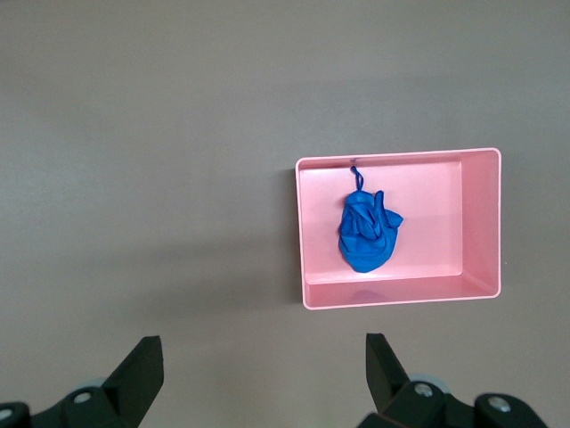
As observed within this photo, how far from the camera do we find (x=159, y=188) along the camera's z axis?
2.049 ft

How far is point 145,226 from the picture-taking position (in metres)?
0.631

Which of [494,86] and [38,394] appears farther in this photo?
[38,394]

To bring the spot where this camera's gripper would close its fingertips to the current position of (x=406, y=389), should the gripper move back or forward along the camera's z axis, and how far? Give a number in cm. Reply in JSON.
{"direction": "back", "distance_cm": 5.7}

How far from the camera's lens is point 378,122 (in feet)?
2.024

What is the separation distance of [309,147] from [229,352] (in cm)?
41.4

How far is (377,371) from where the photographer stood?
0.129m

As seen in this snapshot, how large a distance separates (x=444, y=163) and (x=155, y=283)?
578 mm

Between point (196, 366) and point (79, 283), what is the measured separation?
0.270 metres

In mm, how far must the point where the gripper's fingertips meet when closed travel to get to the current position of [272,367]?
549

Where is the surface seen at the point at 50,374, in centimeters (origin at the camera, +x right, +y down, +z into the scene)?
(-45.7, 30.7, 65.8)

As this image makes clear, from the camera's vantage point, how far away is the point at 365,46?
60.3 cm

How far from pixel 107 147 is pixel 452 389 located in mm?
798

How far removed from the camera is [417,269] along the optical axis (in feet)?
2.117

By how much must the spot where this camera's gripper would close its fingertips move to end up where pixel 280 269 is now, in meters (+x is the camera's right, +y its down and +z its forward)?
(-0.001, 0.041, 0.478)

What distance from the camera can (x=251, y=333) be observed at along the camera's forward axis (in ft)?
2.144

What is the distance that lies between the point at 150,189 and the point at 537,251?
2.393 ft

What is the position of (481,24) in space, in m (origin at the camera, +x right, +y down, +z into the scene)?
(0.342, -0.336, 0.601)

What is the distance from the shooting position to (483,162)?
1.857ft

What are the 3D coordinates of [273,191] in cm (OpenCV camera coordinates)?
(-2.4, -4.4, 62.7)

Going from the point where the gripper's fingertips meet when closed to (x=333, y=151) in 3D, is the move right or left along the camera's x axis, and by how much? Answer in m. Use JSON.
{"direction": "right", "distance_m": 0.094}

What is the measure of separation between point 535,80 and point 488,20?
137 mm

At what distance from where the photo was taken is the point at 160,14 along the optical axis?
59.5cm
